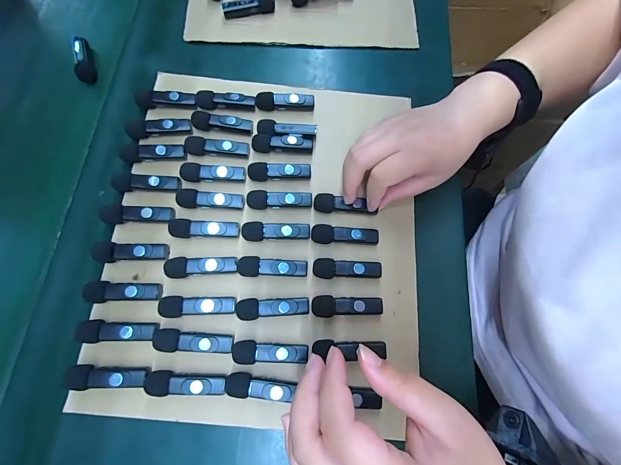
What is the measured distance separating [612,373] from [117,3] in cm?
94.5

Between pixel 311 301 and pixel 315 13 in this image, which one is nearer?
pixel 311 301

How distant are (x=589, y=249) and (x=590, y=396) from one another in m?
0.093

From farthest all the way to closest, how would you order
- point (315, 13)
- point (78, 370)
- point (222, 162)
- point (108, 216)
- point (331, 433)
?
point (315, 13), point (222, 162), point (108, 216), point (78, 370), point (331, 433)

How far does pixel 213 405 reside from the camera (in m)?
0.248

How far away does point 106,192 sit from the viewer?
0.307 meters

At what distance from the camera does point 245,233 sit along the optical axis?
0.291m

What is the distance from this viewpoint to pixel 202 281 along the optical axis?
0.282 metres

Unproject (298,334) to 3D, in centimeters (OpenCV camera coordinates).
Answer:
(-1.1, 9.2, 27.3)

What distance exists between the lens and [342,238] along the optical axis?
29.2 centimetres

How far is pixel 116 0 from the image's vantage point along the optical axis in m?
0.641

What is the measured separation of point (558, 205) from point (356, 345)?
0.637 feet

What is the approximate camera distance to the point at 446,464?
0.141 meters

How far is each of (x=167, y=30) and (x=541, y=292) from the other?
49.3cm

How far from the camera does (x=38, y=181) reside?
1.049 feet

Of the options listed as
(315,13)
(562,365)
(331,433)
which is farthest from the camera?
(315,13)

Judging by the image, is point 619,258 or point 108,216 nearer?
point 619,258

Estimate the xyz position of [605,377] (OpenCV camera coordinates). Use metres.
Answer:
(0.178, 0.087, 0.182)

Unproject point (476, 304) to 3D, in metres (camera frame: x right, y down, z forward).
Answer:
(0.190, 0.083, 0.345)

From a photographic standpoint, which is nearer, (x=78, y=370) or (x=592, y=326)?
(x=592, y=326)

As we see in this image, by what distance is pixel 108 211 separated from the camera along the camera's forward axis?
0.937 feet

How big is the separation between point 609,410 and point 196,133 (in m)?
0.396

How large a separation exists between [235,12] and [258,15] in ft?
0.094
